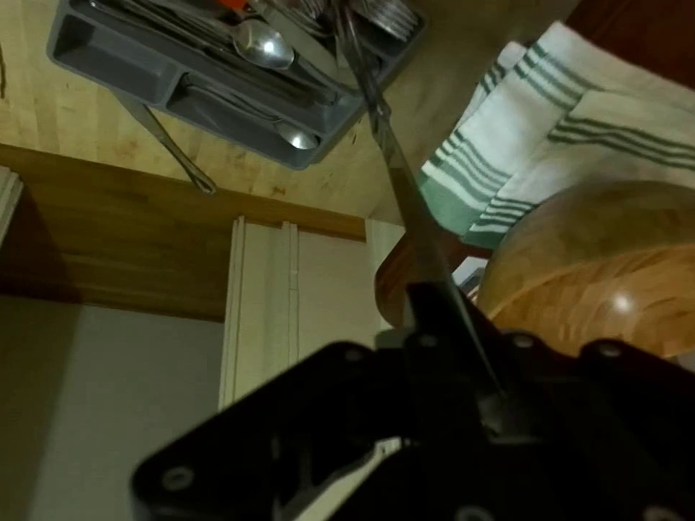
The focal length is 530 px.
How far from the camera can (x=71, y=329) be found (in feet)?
8.925

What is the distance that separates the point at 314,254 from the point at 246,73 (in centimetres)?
174.4

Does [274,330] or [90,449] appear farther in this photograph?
[90,449]

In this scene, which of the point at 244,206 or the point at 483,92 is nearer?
the point at 483,92

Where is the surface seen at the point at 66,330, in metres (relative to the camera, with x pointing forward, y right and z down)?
(2.709, -1.449, 0.360)

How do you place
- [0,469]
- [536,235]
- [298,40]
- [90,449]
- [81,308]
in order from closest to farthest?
[536,235] < [298,40] < [0,469] < [90,449] < [81,308]

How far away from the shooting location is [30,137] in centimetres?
68.0

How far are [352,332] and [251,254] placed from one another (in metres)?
0.531

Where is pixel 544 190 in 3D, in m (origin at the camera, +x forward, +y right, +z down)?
(0.549, 0.202, -0.072)

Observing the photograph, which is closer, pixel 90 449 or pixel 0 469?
pixel 0 469

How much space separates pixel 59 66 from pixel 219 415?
636 mm

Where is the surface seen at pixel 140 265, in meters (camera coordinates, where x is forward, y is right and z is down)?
(2.620, -1.027, 0.023)

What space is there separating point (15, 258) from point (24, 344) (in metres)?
0.424

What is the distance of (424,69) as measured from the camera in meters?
0.627

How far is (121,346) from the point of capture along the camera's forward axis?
9.094ft

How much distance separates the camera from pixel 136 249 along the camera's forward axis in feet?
8.190

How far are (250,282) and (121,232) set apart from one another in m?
0.714

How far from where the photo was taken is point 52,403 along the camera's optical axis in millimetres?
2456

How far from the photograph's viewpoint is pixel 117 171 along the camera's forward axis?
6.737 ft

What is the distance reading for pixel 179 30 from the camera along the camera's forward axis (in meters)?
0.544

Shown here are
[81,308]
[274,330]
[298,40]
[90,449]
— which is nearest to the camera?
[298,40]

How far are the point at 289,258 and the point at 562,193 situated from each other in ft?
5.873

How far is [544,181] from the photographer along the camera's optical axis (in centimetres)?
53.9
